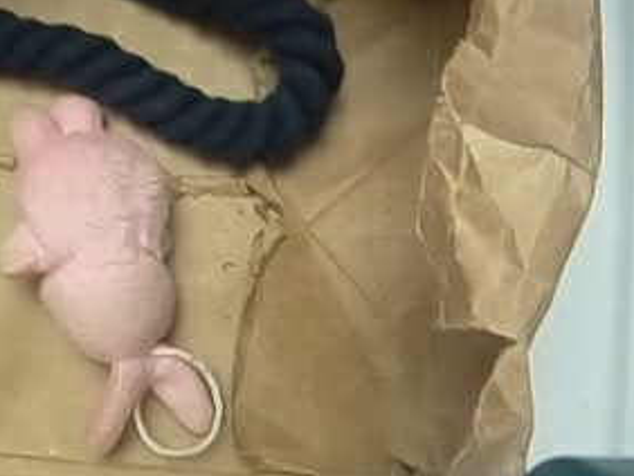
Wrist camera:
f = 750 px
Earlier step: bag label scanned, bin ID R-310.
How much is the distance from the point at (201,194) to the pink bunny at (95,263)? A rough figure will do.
5 cm
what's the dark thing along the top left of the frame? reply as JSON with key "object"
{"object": "thick twisted rope"}
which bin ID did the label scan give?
Bin R-310
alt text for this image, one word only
Toys
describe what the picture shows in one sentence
A pink plush toy with a pale ring by its legs lies below a thick dark blue rope on crumpled brown paper, with a pale surface at the right.
